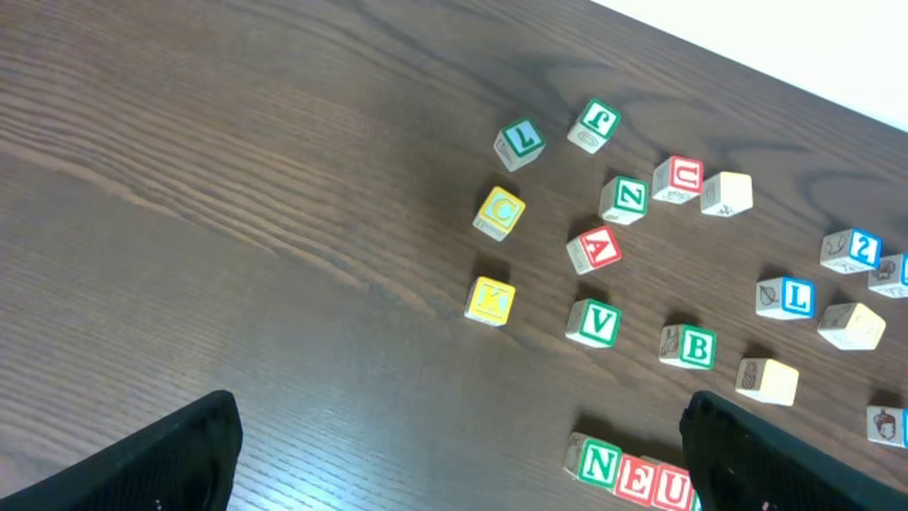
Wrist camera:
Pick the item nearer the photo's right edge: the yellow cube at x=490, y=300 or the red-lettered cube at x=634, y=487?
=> the red-lettered cube
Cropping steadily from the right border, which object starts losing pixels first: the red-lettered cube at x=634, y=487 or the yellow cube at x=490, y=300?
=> the red-lettered cube
